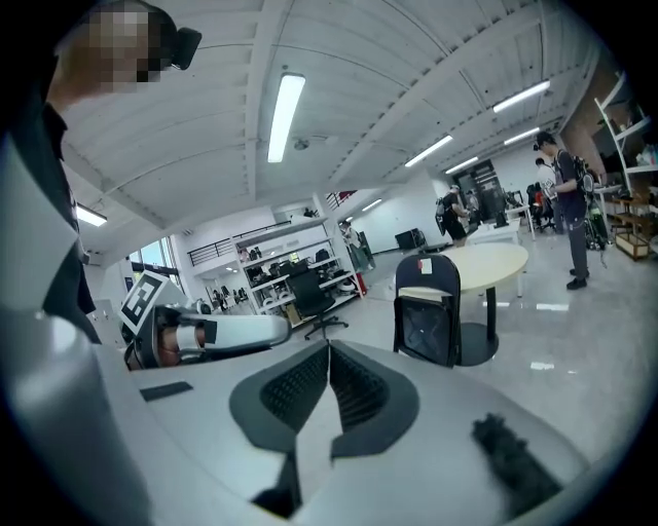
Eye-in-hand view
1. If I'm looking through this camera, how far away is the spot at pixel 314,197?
Roughly 3524 millimetres
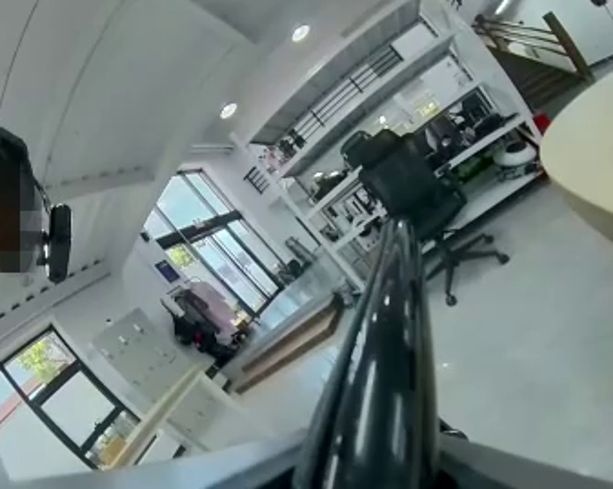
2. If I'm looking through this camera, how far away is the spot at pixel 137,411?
Roughly 3284 millimetres
